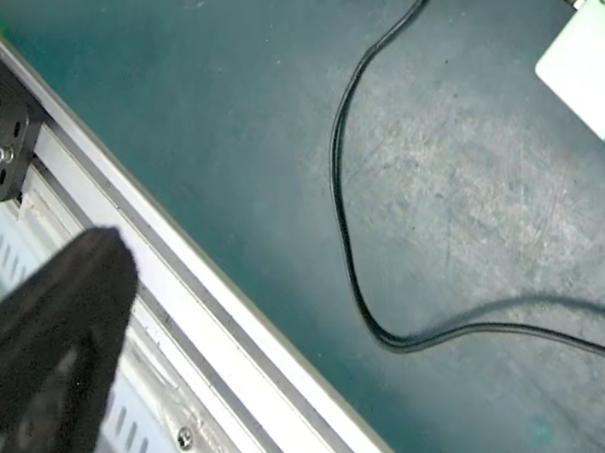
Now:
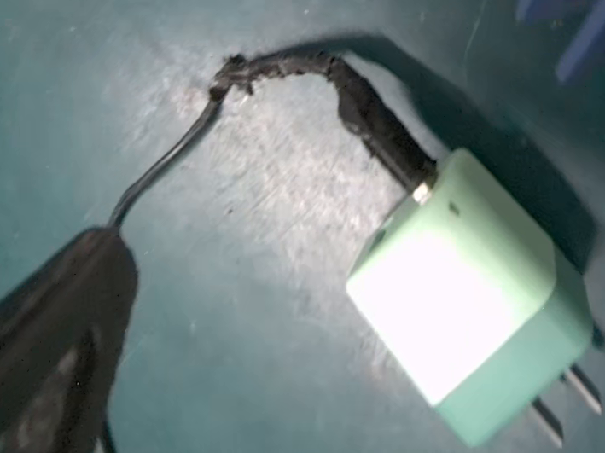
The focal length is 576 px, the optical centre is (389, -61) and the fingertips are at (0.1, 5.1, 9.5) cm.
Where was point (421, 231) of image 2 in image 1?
[582, 23]
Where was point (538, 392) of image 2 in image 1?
out of view
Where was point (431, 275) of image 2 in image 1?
[593, 50]
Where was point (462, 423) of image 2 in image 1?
out of view
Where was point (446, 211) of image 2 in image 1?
[599, 7]
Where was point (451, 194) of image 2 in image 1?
out of view
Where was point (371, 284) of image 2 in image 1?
[551, 63]
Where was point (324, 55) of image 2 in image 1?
out of view
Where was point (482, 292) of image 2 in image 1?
out of view
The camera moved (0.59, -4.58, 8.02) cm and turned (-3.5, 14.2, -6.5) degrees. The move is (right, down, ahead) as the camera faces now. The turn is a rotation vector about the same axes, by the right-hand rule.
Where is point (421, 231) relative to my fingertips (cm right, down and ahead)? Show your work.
Match in image 1: (582, 23)
Lens distortion: small
Without the rotation = (582, 23) rotated by (3.5, -14.2, 6.5) degrees = (424, -4)
Shift in y = -4 - 231 = -235 px
Pixels from centre = -4 - (-61) = 57 px
Depth = (focal length × move down - pixels from centre × move ahead) / shift = (576 × (-4.58) - 57 × 8.02) / (-235) = (-2638.08 - 457.14) / (-235) = -3095.22 / (-235) = 13.2 cm
Right of the camera ≈ 0.7 cm
Down from the camera ≈ 6.3 cm
From the fingertips = (right, down, depth) - fingertips = (0.7, 6.3, 13.2) - (0.1, 5.1, 9.5) = (0.6, 1.2, 3.7) cm
Between the fingers? no
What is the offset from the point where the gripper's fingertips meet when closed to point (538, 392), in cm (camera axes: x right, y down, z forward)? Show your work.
Match in image 1: out of view, so can't triangulate
Estimated depth ≈ 12.9 cm
Right of the camera ≈ 3.3 cm
Down from the camera ≈ 9.5 cm
From the fingertips = (right, down, depth) - fingertips = (3.3, 9.5, 12.9) - (0.1, 5.1, 9.5) = (3.2, 4.4, 3.4) cm
Between the fingers? no
